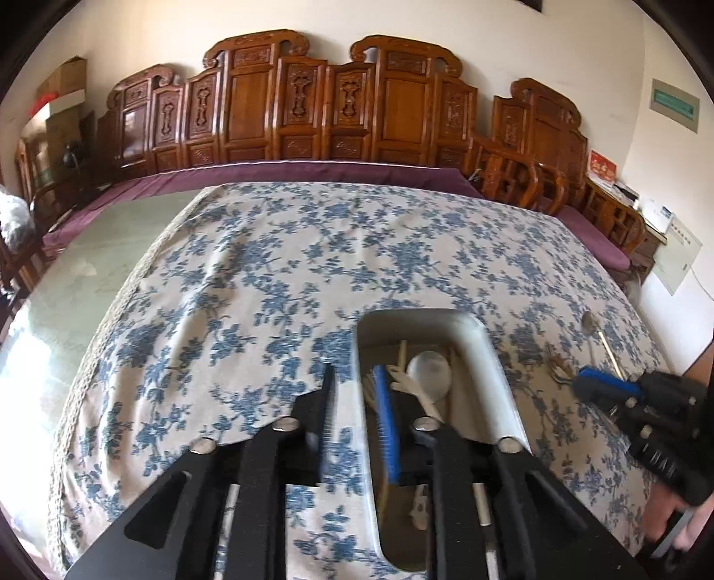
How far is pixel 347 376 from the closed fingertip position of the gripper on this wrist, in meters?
0.127

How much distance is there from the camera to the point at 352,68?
88.0 cm

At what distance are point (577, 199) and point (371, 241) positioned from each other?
1560mm

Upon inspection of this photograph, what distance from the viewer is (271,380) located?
24.0 centimetres

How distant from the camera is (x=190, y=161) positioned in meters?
1.037

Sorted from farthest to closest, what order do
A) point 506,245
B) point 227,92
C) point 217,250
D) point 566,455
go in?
point 227,92, point 506,245, point 217,250, point 566,455

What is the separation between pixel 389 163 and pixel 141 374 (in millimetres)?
1212

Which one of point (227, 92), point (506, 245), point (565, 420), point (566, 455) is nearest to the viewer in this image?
point (566, 455)

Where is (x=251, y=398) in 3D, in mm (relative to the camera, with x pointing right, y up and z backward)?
(-94, -86, -225)

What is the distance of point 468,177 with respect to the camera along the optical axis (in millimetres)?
1073

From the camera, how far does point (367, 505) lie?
0.168 meters

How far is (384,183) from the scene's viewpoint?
903 mm

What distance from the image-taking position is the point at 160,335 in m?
0.257

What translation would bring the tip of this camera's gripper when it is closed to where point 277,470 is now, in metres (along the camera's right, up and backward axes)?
(-0.021, -0.010, 0.069)

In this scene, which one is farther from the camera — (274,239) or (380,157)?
(380,157)

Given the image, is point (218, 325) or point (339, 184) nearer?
point (218, 325)

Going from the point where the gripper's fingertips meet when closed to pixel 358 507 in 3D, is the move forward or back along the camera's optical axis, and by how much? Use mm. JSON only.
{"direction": "forward", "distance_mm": 37}

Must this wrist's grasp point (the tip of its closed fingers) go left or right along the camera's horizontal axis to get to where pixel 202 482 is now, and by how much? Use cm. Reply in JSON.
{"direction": "left", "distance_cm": 4.0}

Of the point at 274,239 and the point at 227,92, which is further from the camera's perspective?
the point at 227,92

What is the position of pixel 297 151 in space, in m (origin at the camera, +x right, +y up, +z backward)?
(-0.266, 0.681, -1.078)

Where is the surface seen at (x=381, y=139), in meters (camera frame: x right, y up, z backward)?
(0.111, 0.728, -1.063)

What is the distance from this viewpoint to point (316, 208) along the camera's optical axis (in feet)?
1.598

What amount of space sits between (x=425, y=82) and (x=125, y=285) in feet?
4.334

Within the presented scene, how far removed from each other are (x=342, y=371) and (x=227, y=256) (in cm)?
24.1

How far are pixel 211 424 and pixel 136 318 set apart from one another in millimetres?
190

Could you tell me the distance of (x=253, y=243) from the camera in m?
0.395

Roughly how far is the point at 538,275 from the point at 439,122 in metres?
0.988
